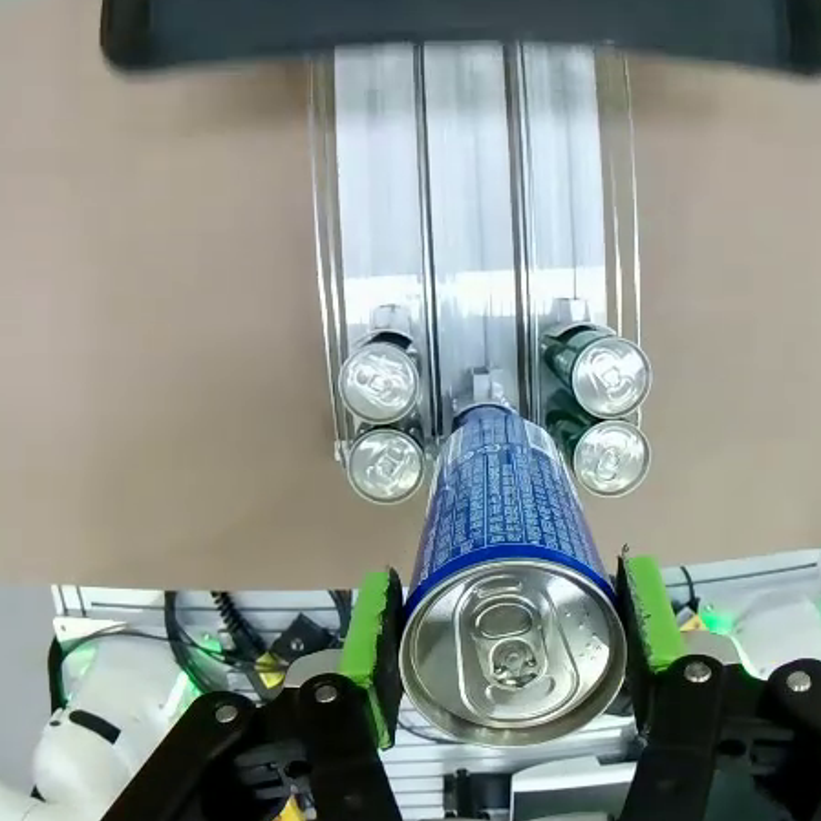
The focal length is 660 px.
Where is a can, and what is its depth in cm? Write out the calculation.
Position in the image: (597, 364)
Opposite edges: (571, 391), (623, 339)
Apparent size = √((623 - 571)² + (391 - 339)²) = 74 px
Real size ≈ 4.6 cm
Depth = focal length · real size / apparent size = 660 · 4.6 / 74 = 41.0 cm
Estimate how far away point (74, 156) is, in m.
0.490
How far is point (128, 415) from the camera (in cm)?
54.3
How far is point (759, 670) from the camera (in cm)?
68.0
